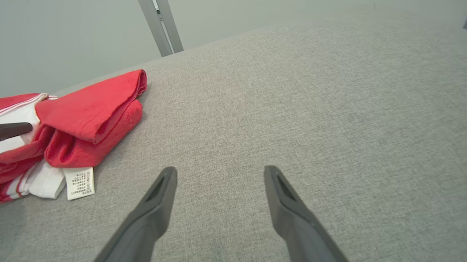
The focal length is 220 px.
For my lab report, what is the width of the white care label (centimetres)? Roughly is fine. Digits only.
3
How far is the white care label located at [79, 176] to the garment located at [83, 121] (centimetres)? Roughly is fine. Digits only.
5
